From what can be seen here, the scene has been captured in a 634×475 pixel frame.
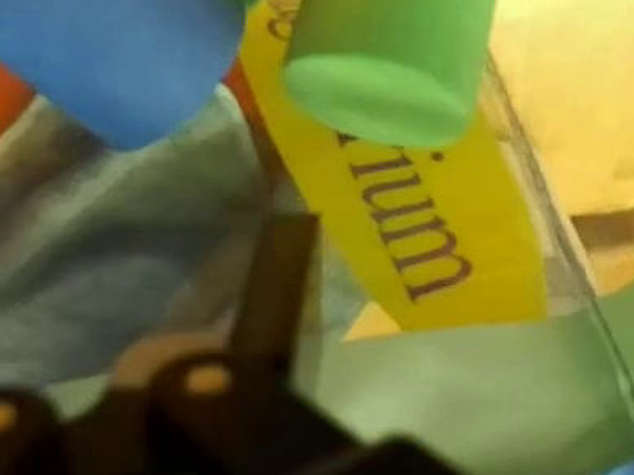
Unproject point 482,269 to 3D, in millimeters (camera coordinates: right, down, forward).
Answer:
(35, 7, 247)

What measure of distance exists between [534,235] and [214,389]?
0.142 m

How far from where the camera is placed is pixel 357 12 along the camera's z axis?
0.218m

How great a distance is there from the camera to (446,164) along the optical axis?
0.853 feet

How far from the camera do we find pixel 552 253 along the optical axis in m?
0.241

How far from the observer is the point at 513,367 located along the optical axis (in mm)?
211

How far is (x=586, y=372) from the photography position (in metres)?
0.210

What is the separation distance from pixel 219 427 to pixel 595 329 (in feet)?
0.402

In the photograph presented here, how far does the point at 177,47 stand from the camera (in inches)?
8.35

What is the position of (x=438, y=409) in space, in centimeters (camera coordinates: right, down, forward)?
(2.1, 2.9, 20.3)

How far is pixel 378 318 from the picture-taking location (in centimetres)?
25.2

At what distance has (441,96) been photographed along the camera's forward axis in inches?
8.61

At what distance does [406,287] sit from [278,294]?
0.122 m

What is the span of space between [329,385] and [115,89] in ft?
0.210

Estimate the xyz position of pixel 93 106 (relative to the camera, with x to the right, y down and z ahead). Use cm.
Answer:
(-4.0, -2.4, 21.6)

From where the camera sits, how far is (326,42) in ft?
0.717
